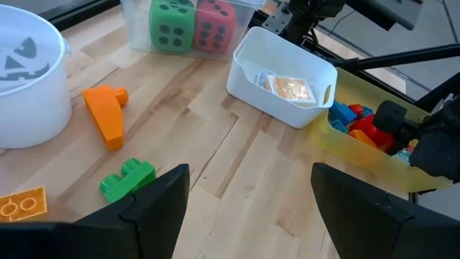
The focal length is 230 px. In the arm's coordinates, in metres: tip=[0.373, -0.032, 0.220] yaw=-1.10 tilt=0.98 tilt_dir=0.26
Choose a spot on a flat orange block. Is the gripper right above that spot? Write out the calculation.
Flat orange block: at (20, 203)
Where the gripper would land: (186, 245)
Gap right in the picture: about -0.190 m
Gap up in the picture: about 0.032 m
Picture right, in the arm's axes = (cos(yaw), sin(yaw)) = (cos(-1.10), sin(-1.10)) = (0.454, -0.891)
Picture up, in the arm's axes = (-sin(yaw), cos(yaw)) = (0.891, 0.454)
Move = gap right * picture right + gap up * picture up = -0.190 * (0.454, -0.891) + 0.032 * (0.891, 0.454) = (-0.058, 0.184) m
Goal = tip + move = (0.373, -0.032) + (-0.058, 0.184) = (0.315, 0.152) m
Distance to move = sqrt((-0.058)^2 + 0.184^2) = 0.193 m
Lined up (within 0.02 m)? 0.193 >= 0.02, so no
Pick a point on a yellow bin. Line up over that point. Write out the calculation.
Yellow bin: at (338, 141)
Where the gripper would land: (186, 245)
Gap right in the picture: about 0.247 m
Gap up in the picture: about 0.175 m
Picture right, in the arm's axes = (cos(yaw), sin(yaw)) = (cos(-1.10), sin(-1.10)) = (0.454, -0.891)
Picture up, in the arm's axes = (-sin(yaw), cos(yaw)) = (0.891, 0.454)
Move = gap right * picture right + gap up * picture up = 0.247 * (0.454, -0.891) + 0.175 * (0.891, 0.454) = (0.268, -0.141) m
Goal = tip + move = (0.373, -0.032) + (0.268, -0.141) = (0.641, -0.173) m
Distance to move = sqrt(0.268^2 + (-0.141)^2) = 0.303 m
Lined up before the move (within 0.02 m)? 0.303 >= 0.02, so no
